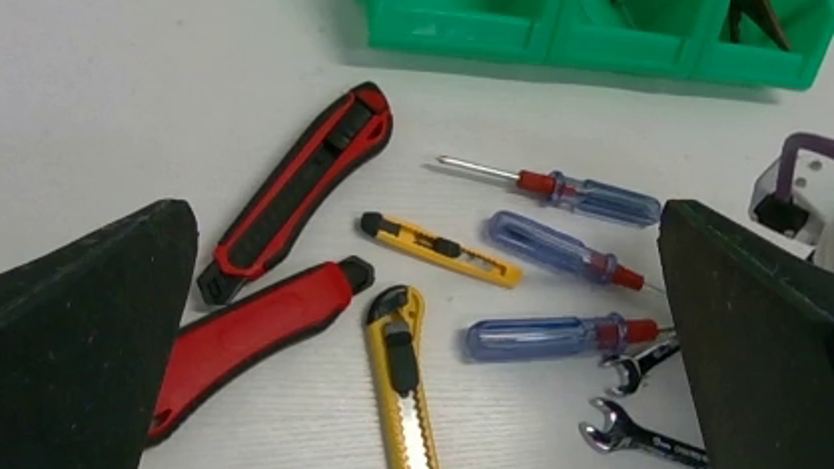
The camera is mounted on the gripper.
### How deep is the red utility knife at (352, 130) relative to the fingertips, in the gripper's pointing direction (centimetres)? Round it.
Roughly 20 cm.

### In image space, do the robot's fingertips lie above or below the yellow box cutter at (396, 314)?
In the photo, the robot's fingertips are above the yellow box cutter at (396, 314).

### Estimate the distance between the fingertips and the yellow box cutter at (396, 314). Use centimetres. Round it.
It's 28 cm.

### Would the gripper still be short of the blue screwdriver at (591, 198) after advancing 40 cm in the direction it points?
no

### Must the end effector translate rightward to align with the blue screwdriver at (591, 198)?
yes

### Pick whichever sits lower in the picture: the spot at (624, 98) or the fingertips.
In the picture, the fingertips appear lower than the spot at (624, 98).

